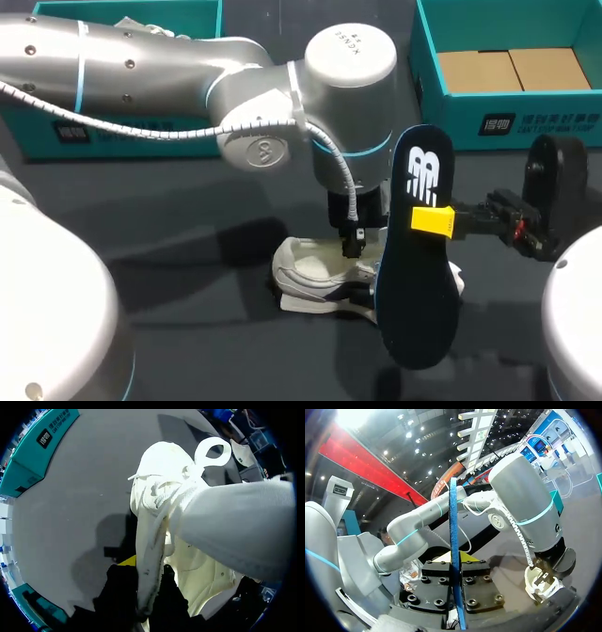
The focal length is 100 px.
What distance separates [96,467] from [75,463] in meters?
0.062

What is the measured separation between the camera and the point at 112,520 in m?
0.149

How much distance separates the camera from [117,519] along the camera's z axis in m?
0.150

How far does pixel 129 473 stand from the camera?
0.156m

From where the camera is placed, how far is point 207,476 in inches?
6.71

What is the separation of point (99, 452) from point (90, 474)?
0.185 feet

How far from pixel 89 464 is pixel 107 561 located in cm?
18.6

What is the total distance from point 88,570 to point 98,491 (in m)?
0.144

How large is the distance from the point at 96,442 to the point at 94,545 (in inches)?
8.95

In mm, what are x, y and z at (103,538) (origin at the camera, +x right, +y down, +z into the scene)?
(-68, 29, 147)

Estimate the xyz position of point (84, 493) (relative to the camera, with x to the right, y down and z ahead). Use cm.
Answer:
(-10.9, -4.8, 14.7)

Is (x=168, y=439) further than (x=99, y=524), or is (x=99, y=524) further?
(x=168, y=439)

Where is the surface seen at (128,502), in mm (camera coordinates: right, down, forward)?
(-27, -29, 153)

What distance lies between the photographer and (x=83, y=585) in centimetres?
13.6

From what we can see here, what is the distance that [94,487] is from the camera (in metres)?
0.149

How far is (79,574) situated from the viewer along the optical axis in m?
0.137

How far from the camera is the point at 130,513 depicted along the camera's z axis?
6.01 inches

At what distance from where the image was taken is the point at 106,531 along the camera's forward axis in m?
0.148

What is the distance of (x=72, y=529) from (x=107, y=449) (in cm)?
17.4
